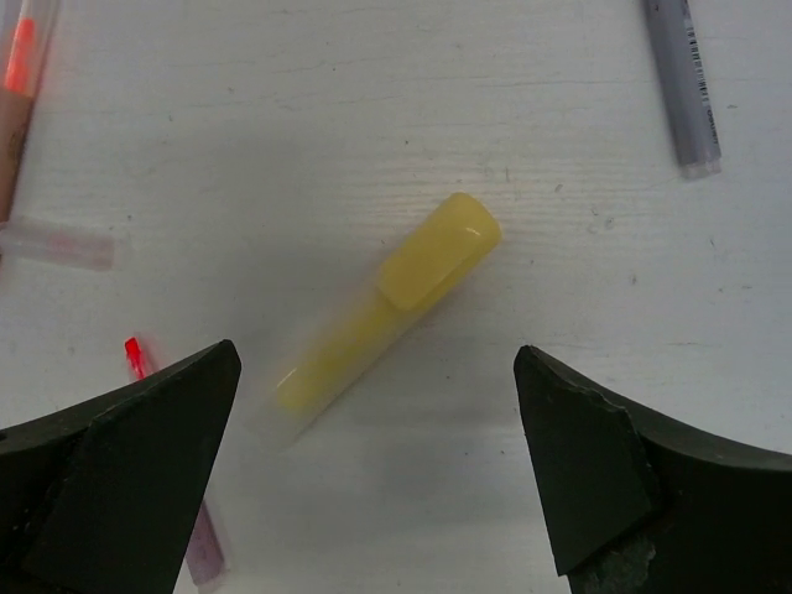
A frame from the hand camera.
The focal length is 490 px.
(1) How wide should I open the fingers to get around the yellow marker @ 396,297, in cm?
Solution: 2.2 cm
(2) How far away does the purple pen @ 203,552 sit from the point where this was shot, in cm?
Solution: 19.3 cm
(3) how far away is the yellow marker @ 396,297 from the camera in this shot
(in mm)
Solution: 168 mm
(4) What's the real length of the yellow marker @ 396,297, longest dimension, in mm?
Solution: 107 mm
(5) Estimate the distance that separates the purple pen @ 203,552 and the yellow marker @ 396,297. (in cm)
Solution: 13.0 cm
